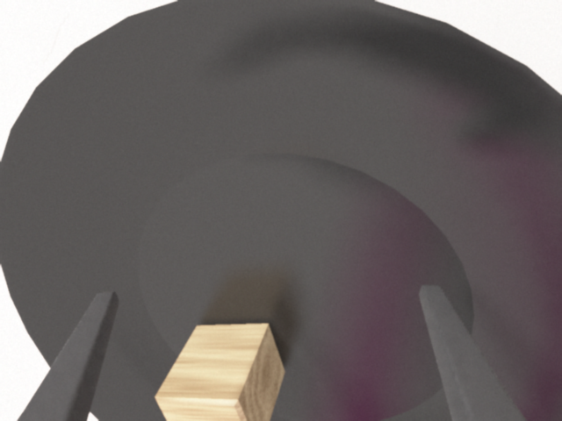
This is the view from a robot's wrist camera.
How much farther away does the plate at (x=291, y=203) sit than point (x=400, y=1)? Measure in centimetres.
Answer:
3.5 centimetres
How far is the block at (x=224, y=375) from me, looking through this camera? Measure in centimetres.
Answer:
17.0 centimetres
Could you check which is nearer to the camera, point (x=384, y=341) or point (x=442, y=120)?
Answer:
point (x=442, y=120)
